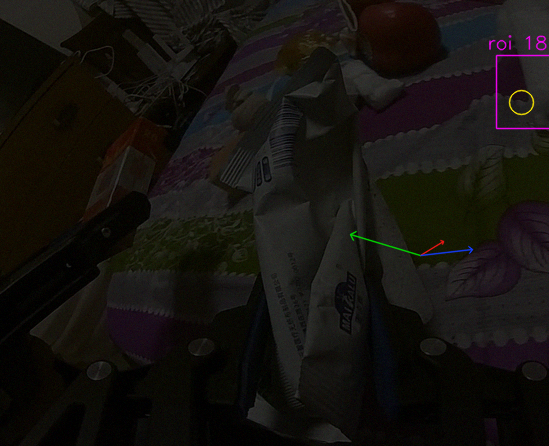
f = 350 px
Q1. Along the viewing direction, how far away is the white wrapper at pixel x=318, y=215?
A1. roughly 10.8 cm

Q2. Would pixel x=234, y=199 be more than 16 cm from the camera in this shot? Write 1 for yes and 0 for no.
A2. 1

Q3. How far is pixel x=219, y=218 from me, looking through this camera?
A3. roughly 30.7 cm

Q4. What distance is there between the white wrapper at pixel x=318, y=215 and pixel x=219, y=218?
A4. roughly 20.9 cm

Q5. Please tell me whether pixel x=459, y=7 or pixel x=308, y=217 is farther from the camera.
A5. pixel x=459, y=7

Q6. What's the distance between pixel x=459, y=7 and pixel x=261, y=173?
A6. roughly 37.5 cm

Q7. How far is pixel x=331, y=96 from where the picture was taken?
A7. roughly 11.7 cm

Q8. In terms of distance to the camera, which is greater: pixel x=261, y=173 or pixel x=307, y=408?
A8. pixel x=261, y=173

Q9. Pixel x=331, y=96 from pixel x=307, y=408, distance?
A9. roughly 10.3 cm

